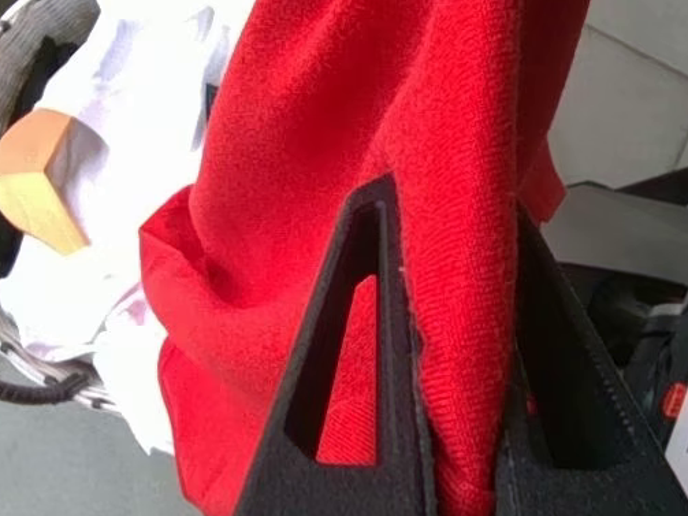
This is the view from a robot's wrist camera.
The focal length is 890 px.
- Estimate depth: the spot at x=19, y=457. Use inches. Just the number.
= 38.5
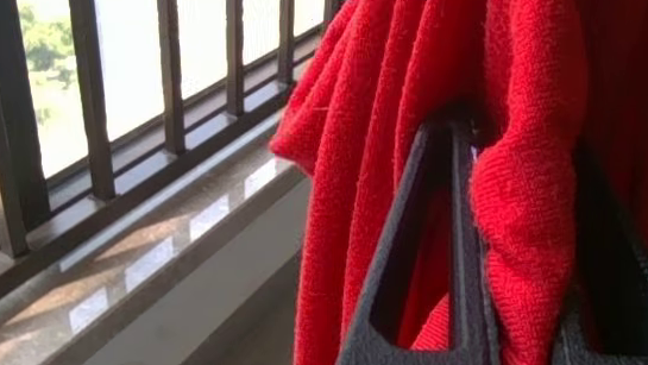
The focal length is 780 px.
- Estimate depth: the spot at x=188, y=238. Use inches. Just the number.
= 41.2
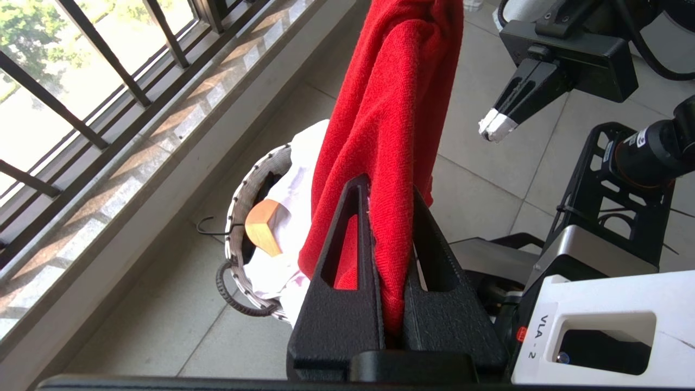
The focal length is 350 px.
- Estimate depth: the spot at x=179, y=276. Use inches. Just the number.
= 39.4
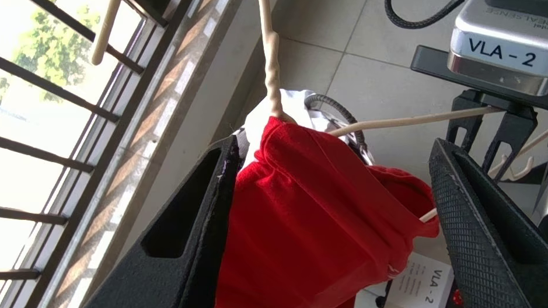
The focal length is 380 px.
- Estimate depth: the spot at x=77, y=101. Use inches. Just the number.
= 32.5
